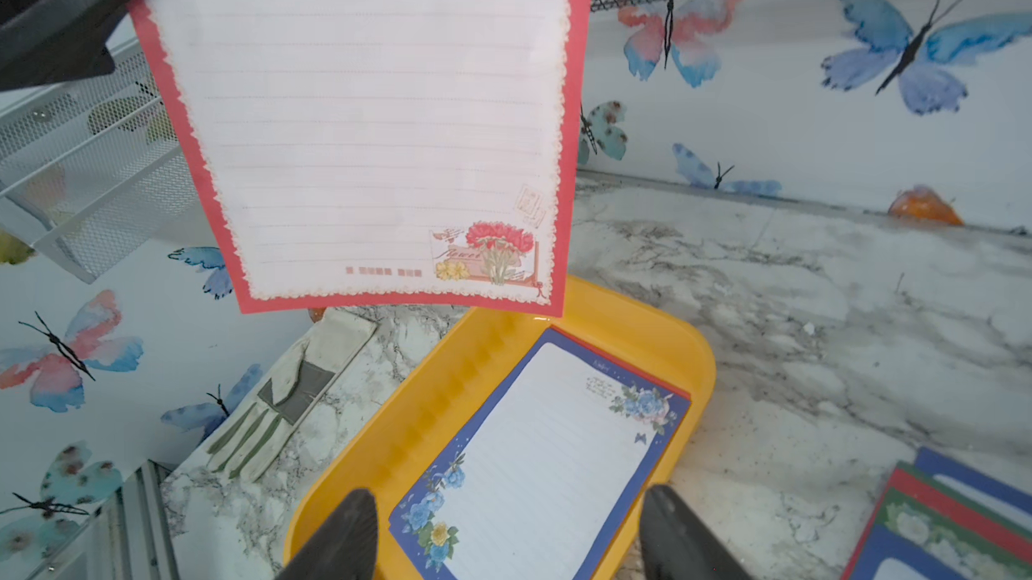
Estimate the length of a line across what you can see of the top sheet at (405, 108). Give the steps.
Physical span ≈ 15.3 cm
Edges: (167, 108), (578, 108)
Span in pixels = 578 - 167 = 411 px
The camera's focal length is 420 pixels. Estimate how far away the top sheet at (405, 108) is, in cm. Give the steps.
Depth = focal length × physical span / span in pixels = 420 × 15.3 / 411 = 15.6 cm
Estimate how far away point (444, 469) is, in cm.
41.7
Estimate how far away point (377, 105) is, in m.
0.158
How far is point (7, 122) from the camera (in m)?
0.407
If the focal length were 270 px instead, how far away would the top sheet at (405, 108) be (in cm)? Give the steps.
Depth = focal length × physical span / span in pixels = 270 × 15.3 / 411 = 10.1 cm
